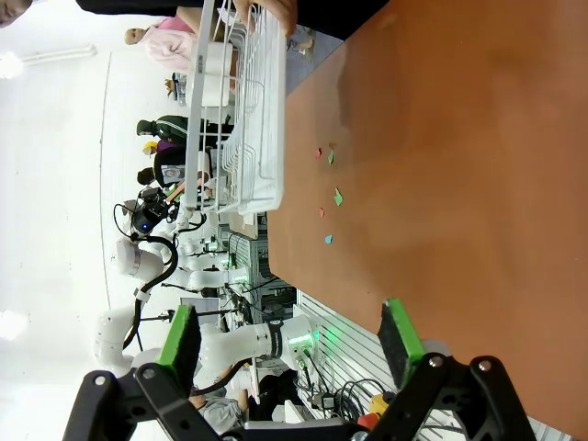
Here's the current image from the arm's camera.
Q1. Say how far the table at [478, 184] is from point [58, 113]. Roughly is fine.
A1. Around 4.2 m

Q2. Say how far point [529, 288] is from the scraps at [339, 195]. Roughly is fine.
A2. Around 0.5 m

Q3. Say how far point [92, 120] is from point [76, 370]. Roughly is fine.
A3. Around 3.0 m

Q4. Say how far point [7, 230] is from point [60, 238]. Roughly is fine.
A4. Around 0.8 m

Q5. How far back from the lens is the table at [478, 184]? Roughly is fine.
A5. Around 0.4 m

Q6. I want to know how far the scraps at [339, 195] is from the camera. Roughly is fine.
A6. Around 0.7 m

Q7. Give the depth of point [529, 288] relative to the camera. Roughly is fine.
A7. Around 0.3 m

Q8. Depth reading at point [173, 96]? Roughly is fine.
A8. Around 3.5 m

